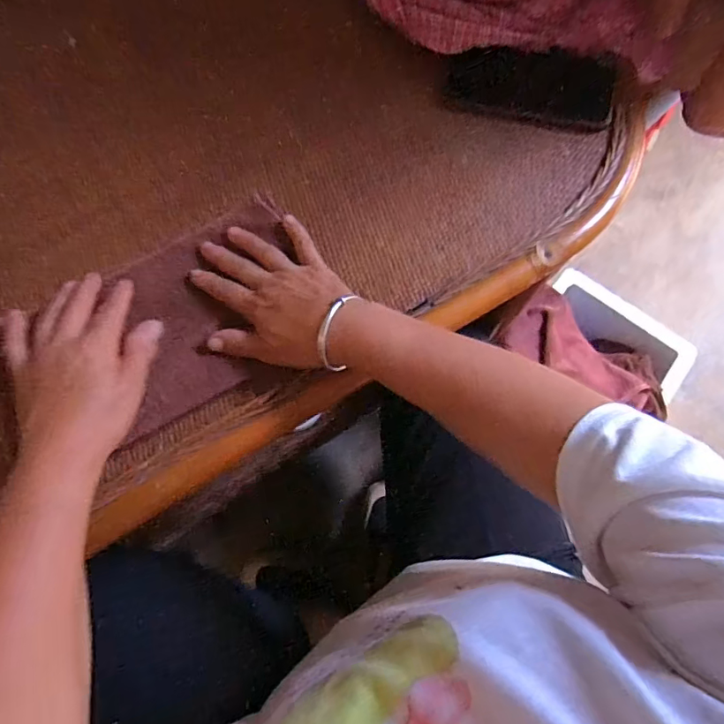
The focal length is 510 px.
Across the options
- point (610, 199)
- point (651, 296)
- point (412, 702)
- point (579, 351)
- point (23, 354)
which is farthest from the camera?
point (651, 296)

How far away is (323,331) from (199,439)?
0.441 ft

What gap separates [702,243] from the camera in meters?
1.056

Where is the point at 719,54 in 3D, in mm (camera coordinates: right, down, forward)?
(333, -287, 475)

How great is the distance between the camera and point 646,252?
1044 mm

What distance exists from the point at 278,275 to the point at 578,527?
0.280 meters

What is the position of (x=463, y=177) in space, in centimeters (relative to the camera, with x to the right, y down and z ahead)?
(9.7, -17.7, 48.9)

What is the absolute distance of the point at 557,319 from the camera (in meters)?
0.728

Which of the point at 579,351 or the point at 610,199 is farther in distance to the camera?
the point at 579,351

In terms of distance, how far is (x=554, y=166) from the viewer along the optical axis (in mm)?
487

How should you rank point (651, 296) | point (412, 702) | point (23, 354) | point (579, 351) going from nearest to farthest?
1. point (412, 702)
2. point (23, 354)
3. point (579, 351)
4. point (651, 296)

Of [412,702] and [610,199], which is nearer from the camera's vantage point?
[412,702]

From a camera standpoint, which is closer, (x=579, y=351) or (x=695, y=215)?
(x=579, y=351)

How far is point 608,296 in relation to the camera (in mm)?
776

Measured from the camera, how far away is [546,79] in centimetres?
49.8

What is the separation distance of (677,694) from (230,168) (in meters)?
0.498

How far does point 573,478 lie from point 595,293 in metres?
0.552

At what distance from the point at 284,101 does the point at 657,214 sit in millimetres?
888

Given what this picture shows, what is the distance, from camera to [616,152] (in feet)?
1.592

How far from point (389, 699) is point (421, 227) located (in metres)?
0.367

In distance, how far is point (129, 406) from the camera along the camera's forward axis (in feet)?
1.192

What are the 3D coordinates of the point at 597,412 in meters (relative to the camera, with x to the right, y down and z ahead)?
(0.144, 0.031, 0.311)

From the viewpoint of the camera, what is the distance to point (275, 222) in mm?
452
